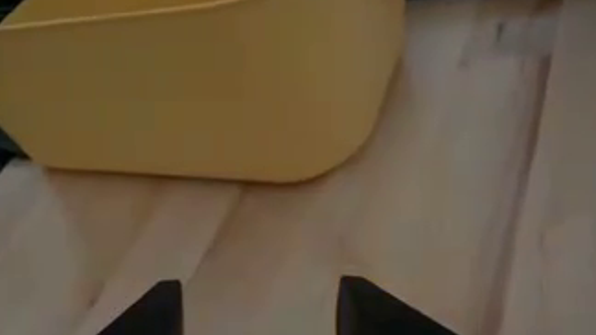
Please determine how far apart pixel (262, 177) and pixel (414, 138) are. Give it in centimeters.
8.1
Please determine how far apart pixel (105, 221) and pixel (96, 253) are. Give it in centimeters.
2.4
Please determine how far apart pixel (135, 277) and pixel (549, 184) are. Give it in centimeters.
19.9
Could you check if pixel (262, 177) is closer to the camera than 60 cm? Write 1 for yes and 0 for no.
1
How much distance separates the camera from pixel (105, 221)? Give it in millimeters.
336
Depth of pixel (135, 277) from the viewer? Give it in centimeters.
29.9
